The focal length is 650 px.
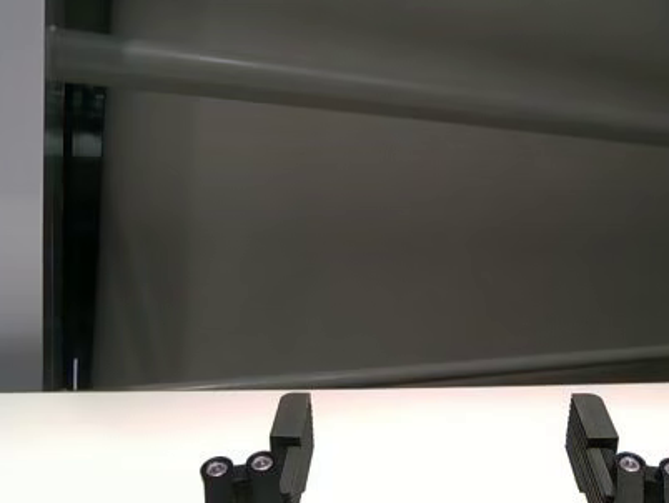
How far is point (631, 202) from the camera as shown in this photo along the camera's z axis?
1126 mm

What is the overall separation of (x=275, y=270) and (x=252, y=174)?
0.142m

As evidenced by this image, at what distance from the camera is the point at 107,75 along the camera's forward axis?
60.6 cm

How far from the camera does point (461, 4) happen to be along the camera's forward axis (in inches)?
36.66

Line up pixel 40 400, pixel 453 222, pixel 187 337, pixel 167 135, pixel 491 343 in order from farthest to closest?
pixel 491 343, pixel 453 222, pixel 187 337, pixel 167 135, pixel 40 400

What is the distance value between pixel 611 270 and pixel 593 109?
17.48 inches

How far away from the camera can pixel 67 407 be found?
0.452 metres

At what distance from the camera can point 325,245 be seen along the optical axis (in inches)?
37.51

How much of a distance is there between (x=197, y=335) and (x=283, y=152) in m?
0.280

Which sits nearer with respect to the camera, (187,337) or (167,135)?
(167,135)

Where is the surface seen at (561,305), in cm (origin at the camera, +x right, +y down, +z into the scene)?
(40.7, 9.7, 113.7)

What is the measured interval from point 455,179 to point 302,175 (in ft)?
0.799

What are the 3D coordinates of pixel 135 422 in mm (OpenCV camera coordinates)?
(-128, 111, 442)

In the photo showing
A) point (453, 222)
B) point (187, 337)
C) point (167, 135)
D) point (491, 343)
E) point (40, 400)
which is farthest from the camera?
point (491, 343)

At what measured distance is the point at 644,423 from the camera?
1.632 ft

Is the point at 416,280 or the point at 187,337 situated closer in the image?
the point at 187,337

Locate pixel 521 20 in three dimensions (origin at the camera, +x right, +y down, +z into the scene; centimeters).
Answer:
(28.8, -35.6, 97.1)

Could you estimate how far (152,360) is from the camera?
0.924m

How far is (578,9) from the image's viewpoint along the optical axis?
3.271ft

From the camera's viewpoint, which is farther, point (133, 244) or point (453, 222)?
point (453, 222)

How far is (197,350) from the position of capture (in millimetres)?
937

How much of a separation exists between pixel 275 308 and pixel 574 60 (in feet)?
2.036

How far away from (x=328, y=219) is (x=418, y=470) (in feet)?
1.861
